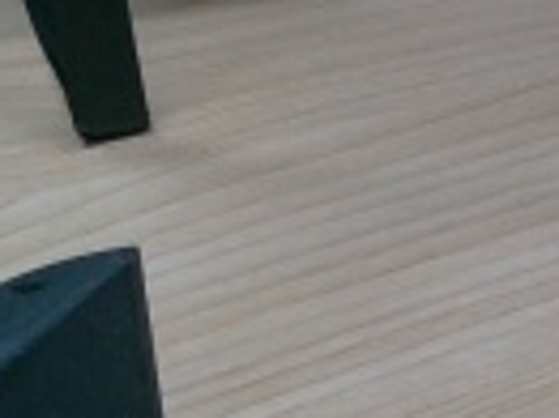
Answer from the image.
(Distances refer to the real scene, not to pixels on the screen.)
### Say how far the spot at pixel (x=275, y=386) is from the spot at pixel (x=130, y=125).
11.3 centimetres

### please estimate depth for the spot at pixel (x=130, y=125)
28.3 centimetres

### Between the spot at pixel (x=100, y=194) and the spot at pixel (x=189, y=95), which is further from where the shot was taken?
the spot at pixel (x=189, y=95)

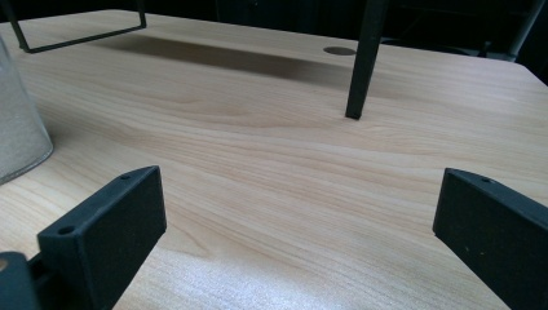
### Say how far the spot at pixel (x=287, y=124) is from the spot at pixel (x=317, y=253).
15.9 centimetres

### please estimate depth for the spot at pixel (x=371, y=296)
14.9 centimetres

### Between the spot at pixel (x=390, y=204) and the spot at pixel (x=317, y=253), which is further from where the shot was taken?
the spot at pixel (x=390, y=204)

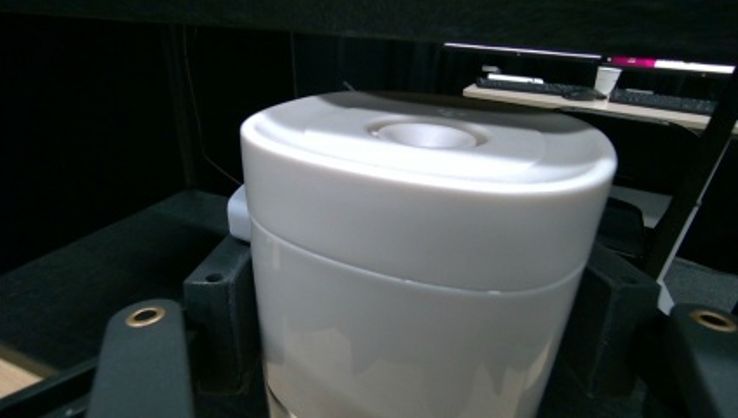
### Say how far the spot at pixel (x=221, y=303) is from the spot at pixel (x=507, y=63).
168.3 centimetres

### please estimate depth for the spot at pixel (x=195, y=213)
35.1 centimetres

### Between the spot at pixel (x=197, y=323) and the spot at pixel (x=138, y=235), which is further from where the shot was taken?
the spot at pixel (x=138, y=235)

